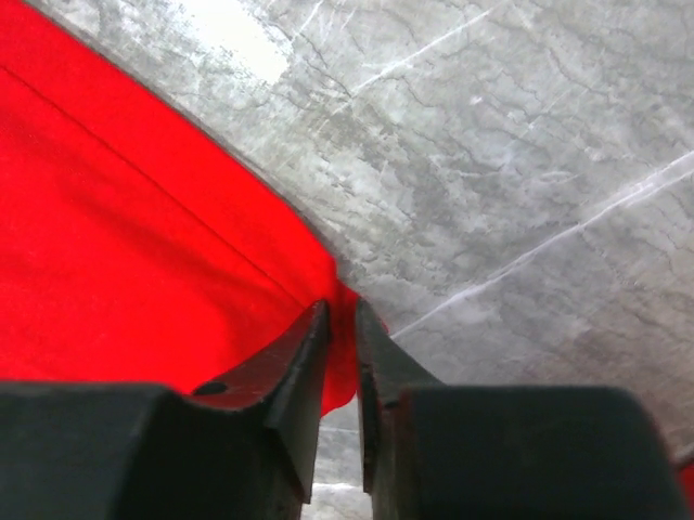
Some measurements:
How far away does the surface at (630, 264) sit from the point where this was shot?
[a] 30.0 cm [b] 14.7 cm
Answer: b
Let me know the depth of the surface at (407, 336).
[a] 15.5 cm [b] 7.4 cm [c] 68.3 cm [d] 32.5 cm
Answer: a
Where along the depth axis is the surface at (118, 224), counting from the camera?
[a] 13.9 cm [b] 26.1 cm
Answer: a
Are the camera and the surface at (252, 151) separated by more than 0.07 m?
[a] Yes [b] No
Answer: a
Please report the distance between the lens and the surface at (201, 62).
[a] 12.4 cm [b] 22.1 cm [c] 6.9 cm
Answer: a
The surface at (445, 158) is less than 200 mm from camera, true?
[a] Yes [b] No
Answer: a
